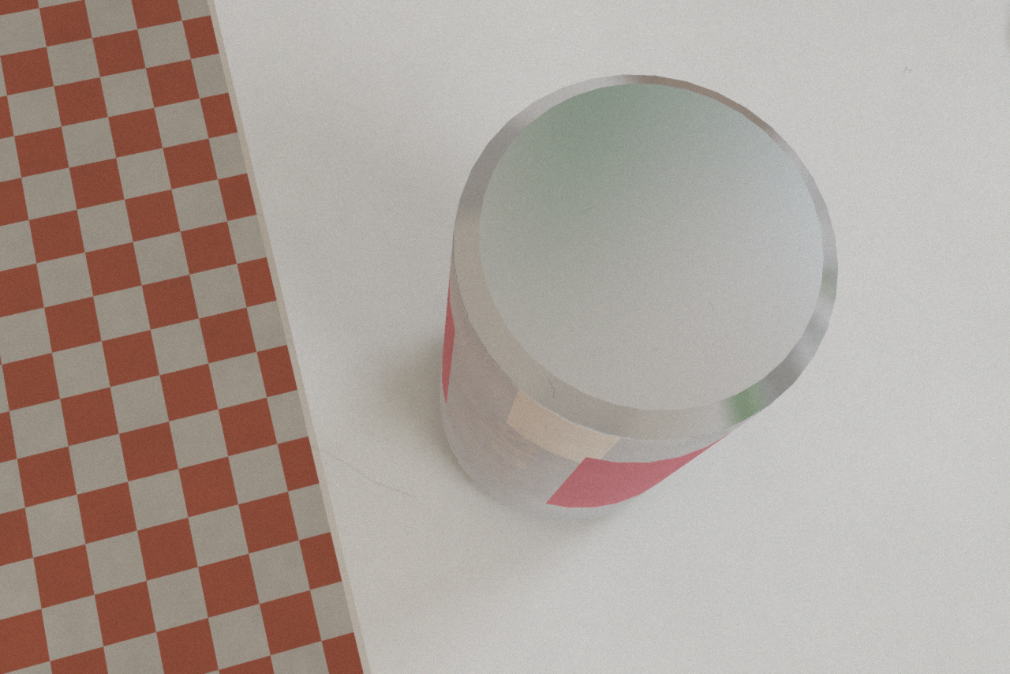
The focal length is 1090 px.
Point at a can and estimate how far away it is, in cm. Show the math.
Position in the image: (626, 291)
Endpoints: (502, 128), (719, 440)
Size in pixels = sqrt((719 - 502)**2 + (440 - 128)**2) = 380 px
Actual size ~ 6.4 cm
Distance from the camera = focal length * actual size / size in pixels = 1090 * 6.4 / 380 = 18.4 cm
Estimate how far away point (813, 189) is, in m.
0.19
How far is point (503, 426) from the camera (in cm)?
20.8
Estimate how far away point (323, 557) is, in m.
1.11
